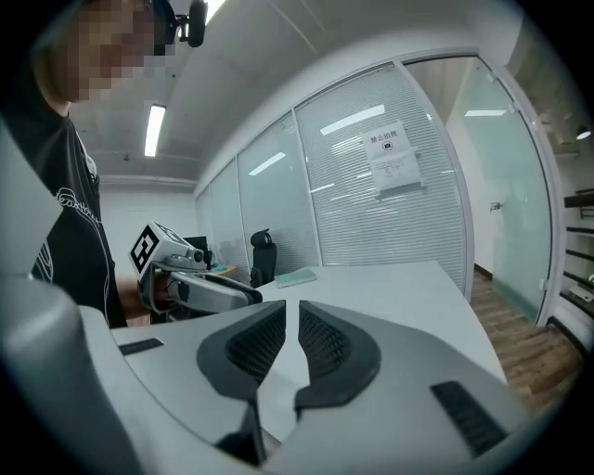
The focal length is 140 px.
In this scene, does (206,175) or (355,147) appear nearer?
(355,147)

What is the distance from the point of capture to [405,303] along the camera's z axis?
38.3 cm

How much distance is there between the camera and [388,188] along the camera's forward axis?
0.836 metres

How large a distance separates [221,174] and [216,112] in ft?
4.453

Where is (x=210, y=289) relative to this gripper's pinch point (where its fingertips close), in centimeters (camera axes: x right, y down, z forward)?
(-8.4, 0.6, 2.5)

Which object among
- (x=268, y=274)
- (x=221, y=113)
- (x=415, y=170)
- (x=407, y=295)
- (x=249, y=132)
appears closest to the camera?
(x=407, y=295)

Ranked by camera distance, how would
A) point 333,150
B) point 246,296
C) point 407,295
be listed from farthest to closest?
point 333,150
point 407,295
point 246,296

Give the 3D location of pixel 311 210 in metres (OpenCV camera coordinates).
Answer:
(0.143, -0.217, 1.218)

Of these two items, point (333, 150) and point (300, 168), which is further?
point (300, 168)

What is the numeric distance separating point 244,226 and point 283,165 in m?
0.977

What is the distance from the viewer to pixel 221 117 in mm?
2147

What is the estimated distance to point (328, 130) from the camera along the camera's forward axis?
1.038 metres

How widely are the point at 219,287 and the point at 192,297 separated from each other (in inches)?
1.36

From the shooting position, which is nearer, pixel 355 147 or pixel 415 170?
pixel 415 170

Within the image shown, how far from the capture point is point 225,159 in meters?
2.118

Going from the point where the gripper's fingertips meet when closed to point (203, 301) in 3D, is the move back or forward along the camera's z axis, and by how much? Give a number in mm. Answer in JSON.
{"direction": "forward", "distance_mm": 21}

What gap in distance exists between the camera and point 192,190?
3.286 m

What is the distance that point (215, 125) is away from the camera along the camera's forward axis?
7.568 ft

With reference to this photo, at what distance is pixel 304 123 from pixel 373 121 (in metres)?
0.650

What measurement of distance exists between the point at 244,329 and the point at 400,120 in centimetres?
133.2

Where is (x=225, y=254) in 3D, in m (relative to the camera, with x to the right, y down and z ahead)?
(-1.248, 0.356, 2.335)

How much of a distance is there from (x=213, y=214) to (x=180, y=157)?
6.142 feet

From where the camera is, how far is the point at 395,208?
82.4cm

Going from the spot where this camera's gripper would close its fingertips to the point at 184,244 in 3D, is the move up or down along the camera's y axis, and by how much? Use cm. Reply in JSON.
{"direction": "up", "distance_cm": 3.8}

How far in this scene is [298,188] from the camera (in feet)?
4.218

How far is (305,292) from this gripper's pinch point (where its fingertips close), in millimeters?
642

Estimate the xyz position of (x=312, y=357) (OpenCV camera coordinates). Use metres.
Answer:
(0.013, 0.093, 0.086)
